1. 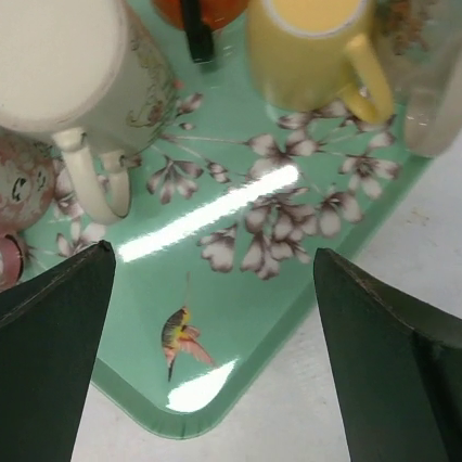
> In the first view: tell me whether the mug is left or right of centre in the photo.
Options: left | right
left
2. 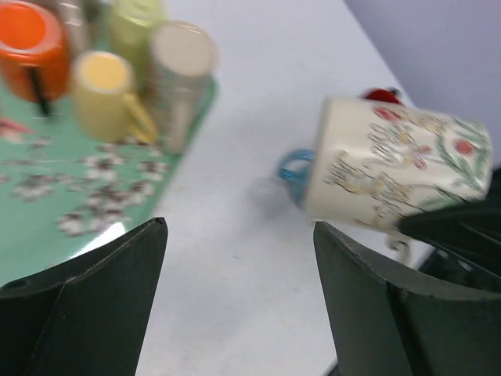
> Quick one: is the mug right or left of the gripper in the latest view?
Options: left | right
left
